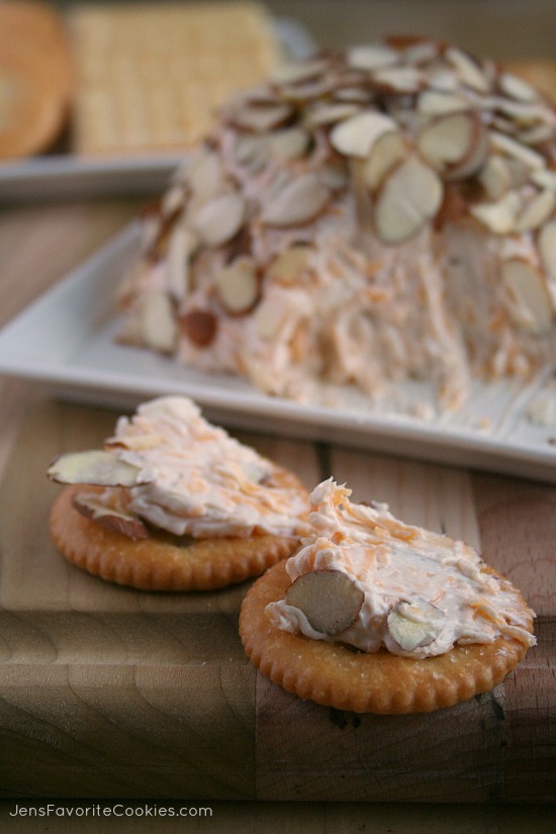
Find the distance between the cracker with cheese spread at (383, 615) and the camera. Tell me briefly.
About 248 mm from the camera.
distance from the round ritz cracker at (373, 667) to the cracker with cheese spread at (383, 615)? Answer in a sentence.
I'd say 8 mm.
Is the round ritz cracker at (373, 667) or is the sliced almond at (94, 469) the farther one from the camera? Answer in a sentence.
The sliced almond is deeper.
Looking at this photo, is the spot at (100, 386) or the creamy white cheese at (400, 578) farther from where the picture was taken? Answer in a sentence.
I think the spot at (100, 386).
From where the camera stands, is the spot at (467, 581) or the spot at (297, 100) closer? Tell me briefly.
The spot at (467, 581), by the look of it.
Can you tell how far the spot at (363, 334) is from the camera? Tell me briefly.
Estimated at 356 mm.
